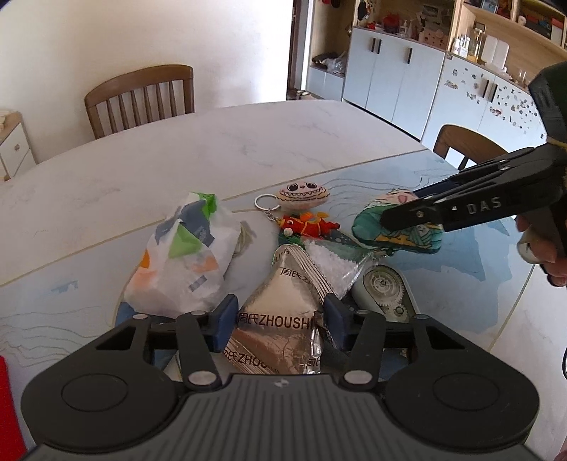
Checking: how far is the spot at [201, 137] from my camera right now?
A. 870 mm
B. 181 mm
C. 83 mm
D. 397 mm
D
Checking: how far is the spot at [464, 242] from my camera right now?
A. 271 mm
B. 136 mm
A
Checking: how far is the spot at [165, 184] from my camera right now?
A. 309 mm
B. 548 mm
A
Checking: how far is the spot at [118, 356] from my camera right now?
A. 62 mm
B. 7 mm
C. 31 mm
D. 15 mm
A
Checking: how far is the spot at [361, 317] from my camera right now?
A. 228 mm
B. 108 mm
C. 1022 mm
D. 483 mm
B
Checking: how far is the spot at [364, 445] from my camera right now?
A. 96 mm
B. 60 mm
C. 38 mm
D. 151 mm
C
